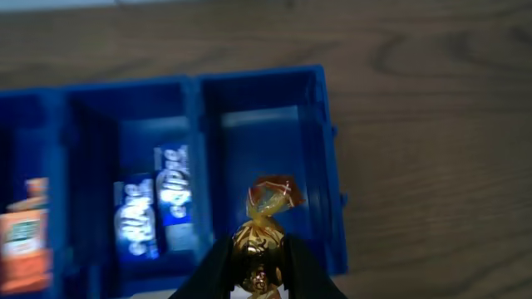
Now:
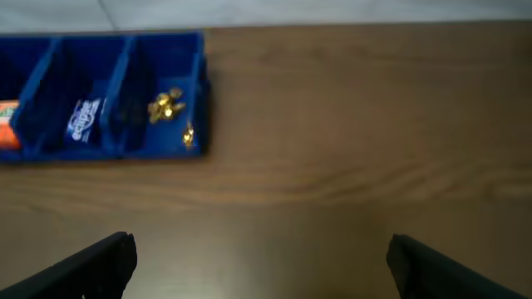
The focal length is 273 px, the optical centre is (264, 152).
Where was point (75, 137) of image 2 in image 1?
[134, 251]
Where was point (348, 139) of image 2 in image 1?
[506, 205]
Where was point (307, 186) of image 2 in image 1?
[457, 284]
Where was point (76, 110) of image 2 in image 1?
[121, 202]
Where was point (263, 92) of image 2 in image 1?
[382, 129]
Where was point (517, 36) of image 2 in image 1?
out of view
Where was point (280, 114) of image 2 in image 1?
[412, 168]
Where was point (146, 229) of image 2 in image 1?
out of view
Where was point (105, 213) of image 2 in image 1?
out of view
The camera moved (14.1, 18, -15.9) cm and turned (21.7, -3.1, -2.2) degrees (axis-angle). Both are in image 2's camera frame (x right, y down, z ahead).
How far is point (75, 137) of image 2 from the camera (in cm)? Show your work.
In image 1: (134, 251)
Lens distortion: small
With the camera's turn undone = (134, 251) rotated by (-21.7, 3.1, 2.2) degrees = (116, 382)
Disparity in y = 382 - 137 = 245 px
Pixels from centre = 382 - 152 = 230 px
Depth = (focal length * move down - pixels from centre * move ahead) / disparity = (273 * 18 - 230 * (-15.9)) / 245 = (4914 - (-3657)) / 245 = 8571 / 245 = 35.0 cm
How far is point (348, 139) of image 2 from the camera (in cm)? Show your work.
In image 1: (506, 205)
Lens distortion: small
With the camera's turn undone = (506, 205) rotated by (-21.7, 3.1, 2.2) degrees = (577, 347)
Disparity in x = 577 - 348 = 229 px
Pixels from centre = 577 - 264 = 313 px
Depth = (focal length * move right - pixels from centre * move ahead) / disparity = (273 * 14.1 - 313 * (-15.9)) / 229 = (3849.3 - (-4976.7)) / 229 = 8826 / 229 = 38.5 cm
